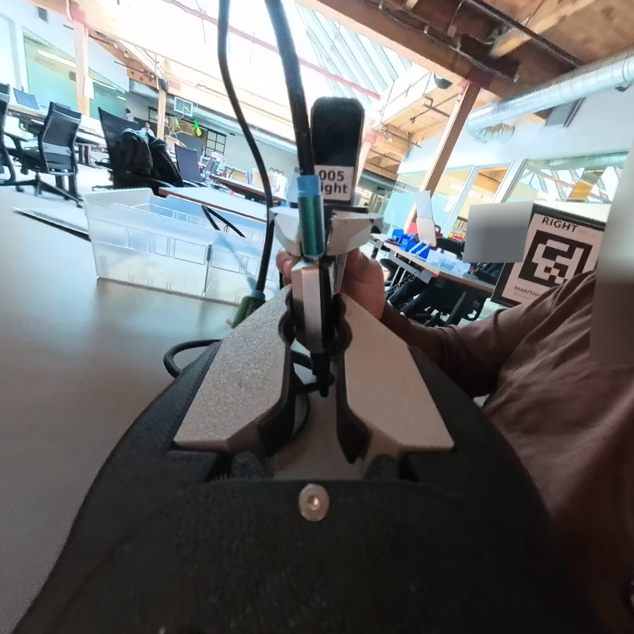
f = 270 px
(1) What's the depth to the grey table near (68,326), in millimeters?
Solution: Close to 253 millimeters.
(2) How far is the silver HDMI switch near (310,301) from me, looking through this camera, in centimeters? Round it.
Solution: I'd estimate 11 centimeters.
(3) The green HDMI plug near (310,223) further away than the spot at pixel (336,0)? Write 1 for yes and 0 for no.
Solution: 0
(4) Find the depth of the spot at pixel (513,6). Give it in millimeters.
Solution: That's 2905 millimeters.
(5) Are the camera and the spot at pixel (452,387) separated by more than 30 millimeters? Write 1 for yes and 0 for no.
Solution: 1
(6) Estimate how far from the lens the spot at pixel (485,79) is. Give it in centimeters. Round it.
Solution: Somewhere near 347 centimeters.
